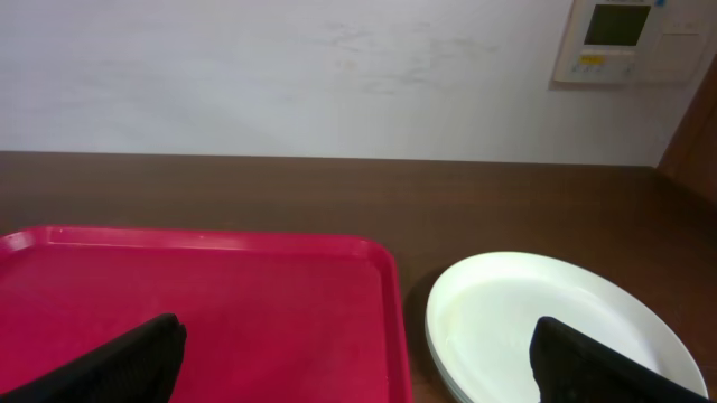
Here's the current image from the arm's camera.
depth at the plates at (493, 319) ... 31 cm
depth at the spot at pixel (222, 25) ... 53 cm
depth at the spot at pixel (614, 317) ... 30 cm
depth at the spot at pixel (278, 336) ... 29 cm
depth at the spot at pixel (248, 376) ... 26 cm
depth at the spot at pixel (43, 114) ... 58 cm
